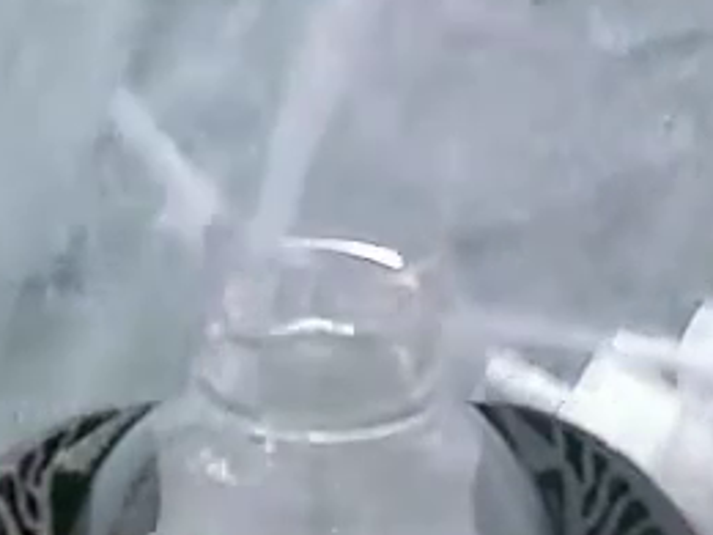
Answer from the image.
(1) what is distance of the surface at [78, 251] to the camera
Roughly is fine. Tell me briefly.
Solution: I'd say 24 centimeters.
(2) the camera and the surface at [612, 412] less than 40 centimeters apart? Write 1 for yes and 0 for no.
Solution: 1
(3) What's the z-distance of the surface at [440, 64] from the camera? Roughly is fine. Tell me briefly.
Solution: Maybe 27 centimeters.
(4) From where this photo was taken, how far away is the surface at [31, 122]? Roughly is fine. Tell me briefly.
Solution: Approximately 26 centimeters.
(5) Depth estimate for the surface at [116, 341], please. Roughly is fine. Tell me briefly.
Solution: The depth is 23 centimeters.
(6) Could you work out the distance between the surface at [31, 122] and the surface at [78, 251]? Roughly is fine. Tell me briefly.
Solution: Just about 3 centimeters.
